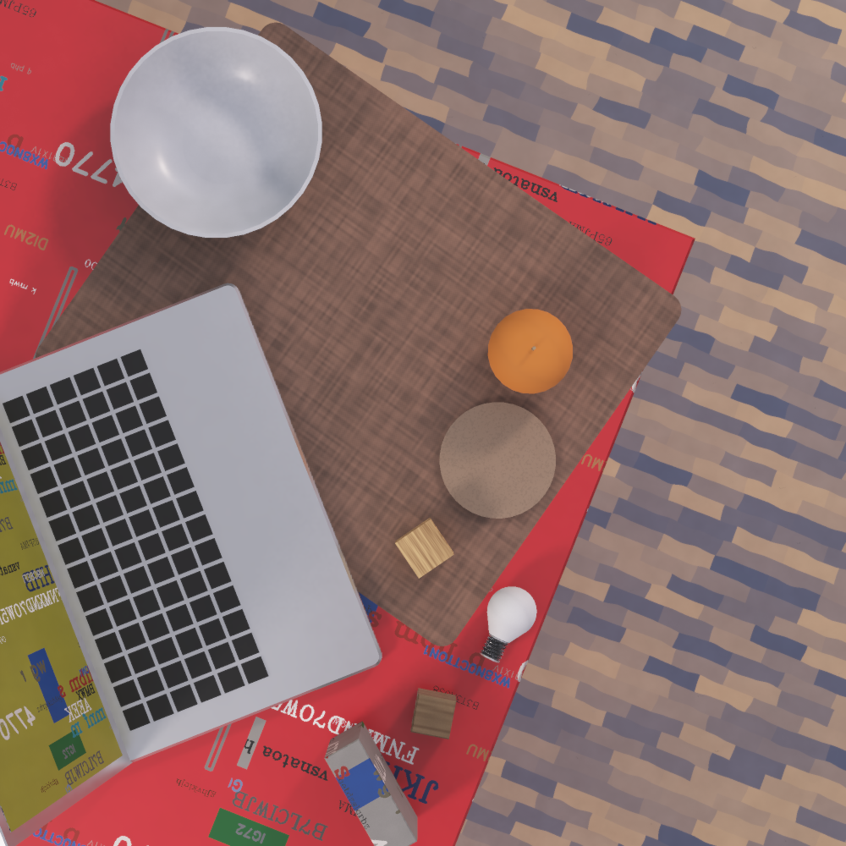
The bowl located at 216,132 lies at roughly 1146mm from the camera.
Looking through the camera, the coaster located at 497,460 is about 1142mm away.
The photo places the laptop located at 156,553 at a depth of 1132mm.
